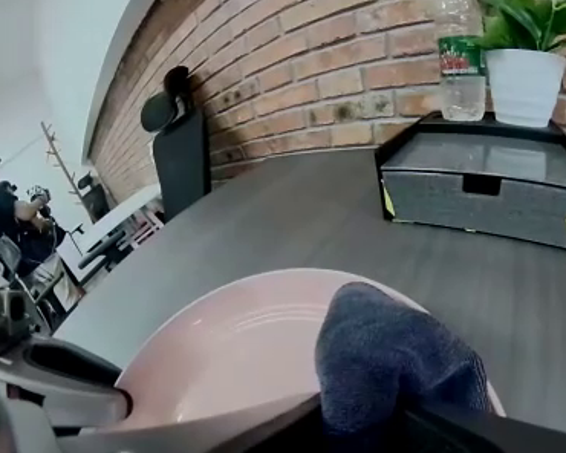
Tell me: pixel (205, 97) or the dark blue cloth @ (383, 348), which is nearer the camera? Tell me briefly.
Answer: The dark blue cloth @ (383, 348) is nearer.
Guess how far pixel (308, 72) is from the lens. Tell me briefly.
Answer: Roughly 52.7 centimeters from the viewpoint.
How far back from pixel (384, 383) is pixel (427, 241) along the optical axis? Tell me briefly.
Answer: Pixel (427, 241) is 12.6 centimeters farther back.
